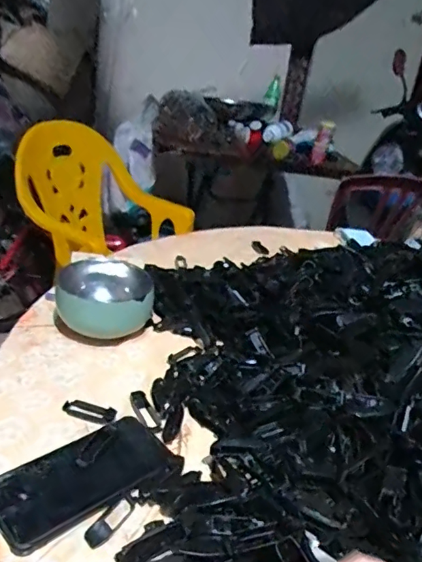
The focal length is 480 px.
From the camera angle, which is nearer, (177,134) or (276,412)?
(276,412)

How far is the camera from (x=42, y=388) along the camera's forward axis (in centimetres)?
50.4

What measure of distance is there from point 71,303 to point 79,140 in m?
1.314

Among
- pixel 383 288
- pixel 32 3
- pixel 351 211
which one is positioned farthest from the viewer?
pixel 32 3

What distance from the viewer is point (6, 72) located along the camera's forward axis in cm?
254.7

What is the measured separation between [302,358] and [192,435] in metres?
0.170

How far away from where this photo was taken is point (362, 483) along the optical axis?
37.8cm

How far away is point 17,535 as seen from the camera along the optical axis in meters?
0.337

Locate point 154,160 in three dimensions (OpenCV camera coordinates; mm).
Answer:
(-241, -485, 2119)

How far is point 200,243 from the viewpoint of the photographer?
0.964m

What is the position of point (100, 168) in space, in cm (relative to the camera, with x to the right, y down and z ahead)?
(-41.6, -40.9, 187.1)

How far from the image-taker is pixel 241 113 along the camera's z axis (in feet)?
7.100

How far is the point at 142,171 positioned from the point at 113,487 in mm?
1930

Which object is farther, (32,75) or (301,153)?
(32,75)

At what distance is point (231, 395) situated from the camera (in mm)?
509

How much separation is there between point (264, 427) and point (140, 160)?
6.280 ft

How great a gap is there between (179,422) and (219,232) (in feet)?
1.996

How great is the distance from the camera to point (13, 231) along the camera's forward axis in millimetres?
2109

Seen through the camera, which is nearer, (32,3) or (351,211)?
(351,211)

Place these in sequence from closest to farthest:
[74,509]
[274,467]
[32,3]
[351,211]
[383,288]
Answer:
[74,509] → [274,467] → [383,288] → [351,211] → [32,3]

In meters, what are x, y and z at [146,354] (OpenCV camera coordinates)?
(-0.080, 0.091, 0.585)

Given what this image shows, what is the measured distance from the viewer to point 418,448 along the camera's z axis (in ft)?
1.295

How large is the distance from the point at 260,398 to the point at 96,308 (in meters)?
0.218
